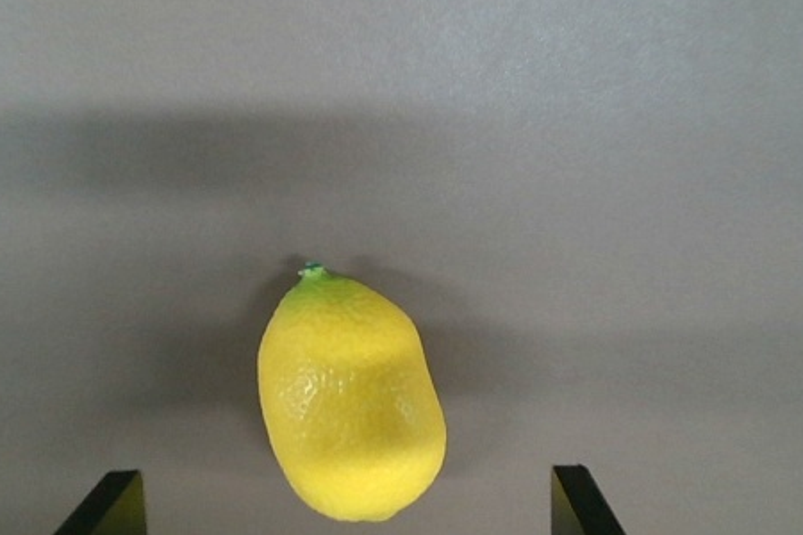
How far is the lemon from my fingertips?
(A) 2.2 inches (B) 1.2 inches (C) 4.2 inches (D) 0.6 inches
(A)
